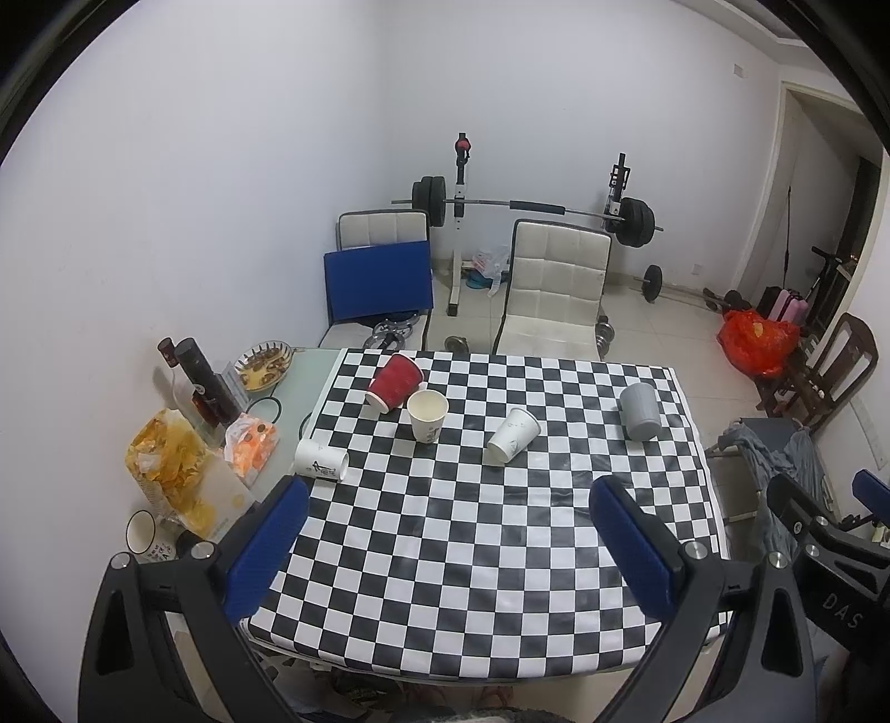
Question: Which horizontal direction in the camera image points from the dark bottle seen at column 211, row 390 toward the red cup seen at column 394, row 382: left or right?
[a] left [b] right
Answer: [b] right

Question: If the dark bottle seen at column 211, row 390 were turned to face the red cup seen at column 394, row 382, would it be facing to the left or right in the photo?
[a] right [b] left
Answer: [a] right

